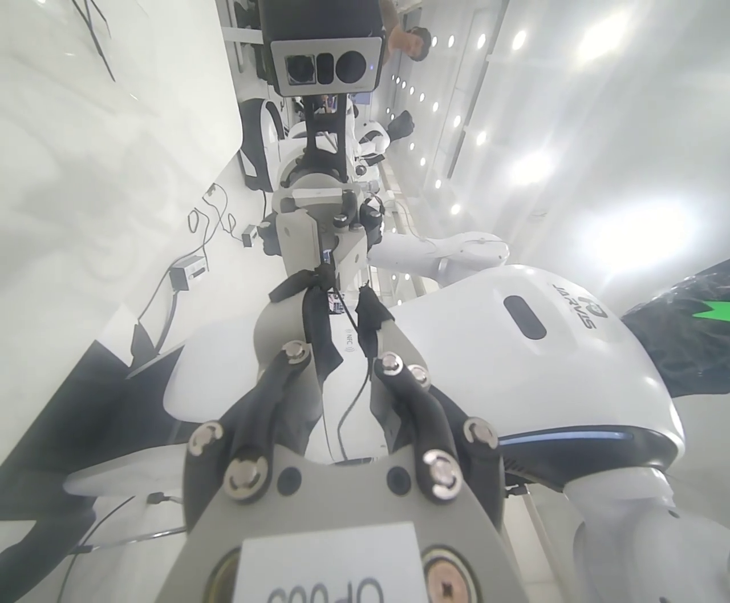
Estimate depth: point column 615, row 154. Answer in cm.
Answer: 313.8 cm
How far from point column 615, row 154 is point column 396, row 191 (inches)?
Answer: 150.4 in
